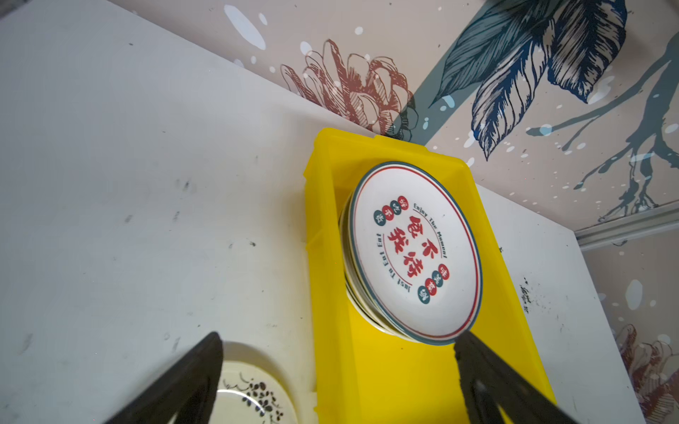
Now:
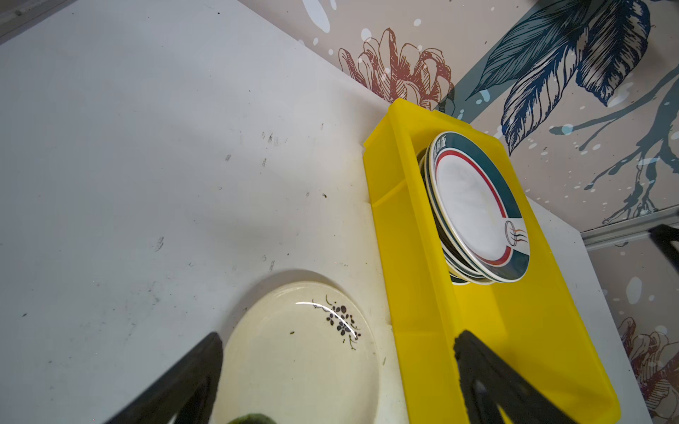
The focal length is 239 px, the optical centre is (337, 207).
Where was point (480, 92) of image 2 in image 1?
[443, 98]
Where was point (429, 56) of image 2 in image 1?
[379, 65]
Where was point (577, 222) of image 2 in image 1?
[570, 221]
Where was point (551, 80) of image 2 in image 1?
[519, 80]
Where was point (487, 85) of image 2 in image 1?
[449, 91]
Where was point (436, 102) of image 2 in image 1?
[397, 112]
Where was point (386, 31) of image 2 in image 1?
[327, 42]
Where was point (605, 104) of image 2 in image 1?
[584, 101]
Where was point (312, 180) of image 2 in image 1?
[238, 227]
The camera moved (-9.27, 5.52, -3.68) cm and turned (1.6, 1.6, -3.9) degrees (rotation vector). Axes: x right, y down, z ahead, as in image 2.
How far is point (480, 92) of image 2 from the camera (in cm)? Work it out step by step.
Match in image 1: (443, 98)
Lens distortion: small, but non-square pixels can throw off triangulation
Depth ≈ 45.7 cm
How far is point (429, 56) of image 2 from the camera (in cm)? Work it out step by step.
Match in image 1: (379, 65)
Lens distortion: small, but non-square pixels can throw off triangulation
Depth ≈ 42.3 cm
